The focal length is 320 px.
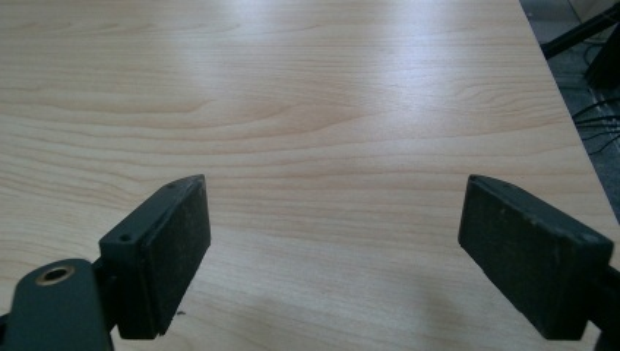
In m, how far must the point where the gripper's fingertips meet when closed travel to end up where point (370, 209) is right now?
0.031

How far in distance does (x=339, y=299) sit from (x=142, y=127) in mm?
151

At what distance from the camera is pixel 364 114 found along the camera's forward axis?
6.93 inches

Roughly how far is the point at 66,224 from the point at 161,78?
11.6 centimetres

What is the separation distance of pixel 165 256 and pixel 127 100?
176mm

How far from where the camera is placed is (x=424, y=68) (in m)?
0.198

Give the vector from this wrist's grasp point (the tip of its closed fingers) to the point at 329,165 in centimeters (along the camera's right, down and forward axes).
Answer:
(0.1, -1.1, 4.3)

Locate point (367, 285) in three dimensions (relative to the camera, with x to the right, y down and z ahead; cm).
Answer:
(2.2, 4.1, 11.7)

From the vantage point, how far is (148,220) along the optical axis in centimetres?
7.0

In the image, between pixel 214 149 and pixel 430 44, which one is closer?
pixel 214 149

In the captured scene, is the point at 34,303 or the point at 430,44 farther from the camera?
the point at 430,44

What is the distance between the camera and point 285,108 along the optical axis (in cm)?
18.6

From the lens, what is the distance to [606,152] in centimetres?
92.5

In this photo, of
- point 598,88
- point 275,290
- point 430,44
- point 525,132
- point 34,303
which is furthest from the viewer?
point 598,88

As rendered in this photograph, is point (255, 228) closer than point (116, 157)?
Yes

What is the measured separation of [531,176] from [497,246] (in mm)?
80

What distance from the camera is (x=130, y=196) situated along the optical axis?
155 millimetres

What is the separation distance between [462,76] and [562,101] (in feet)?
0.169

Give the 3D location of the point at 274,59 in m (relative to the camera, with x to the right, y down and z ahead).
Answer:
(-0.025, -0.081, 0.222)

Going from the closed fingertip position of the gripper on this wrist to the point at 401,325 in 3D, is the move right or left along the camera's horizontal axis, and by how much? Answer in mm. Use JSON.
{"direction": "right", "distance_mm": 22}

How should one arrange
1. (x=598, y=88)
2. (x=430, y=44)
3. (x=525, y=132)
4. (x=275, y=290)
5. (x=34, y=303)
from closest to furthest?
(x=34, y=303), (x=275, y=290), (x=525, y=132), (x=430, y=44), (x=598, y=88)

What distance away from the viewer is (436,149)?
0.507ft

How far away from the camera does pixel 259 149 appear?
167 mm

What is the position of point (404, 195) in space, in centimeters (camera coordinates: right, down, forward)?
(4.2, 0.9, 14.0)

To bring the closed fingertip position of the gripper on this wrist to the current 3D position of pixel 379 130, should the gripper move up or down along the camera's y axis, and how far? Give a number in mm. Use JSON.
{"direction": "up", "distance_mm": 30}

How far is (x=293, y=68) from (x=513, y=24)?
0.514ft

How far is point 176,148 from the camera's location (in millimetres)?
174
